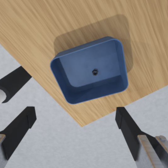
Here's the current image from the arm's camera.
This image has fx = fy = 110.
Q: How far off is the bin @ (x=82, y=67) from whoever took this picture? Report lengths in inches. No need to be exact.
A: Looks like 17 in.
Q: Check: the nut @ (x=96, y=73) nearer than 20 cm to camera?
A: No
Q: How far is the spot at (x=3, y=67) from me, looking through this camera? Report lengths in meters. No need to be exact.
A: It's about 1.40 m away.
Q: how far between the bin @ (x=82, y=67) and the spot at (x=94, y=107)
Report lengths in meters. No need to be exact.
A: About 0.20 m apart.
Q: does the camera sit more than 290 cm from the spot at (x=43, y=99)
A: No
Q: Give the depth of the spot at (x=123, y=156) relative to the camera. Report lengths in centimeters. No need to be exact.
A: 228 cm or so.
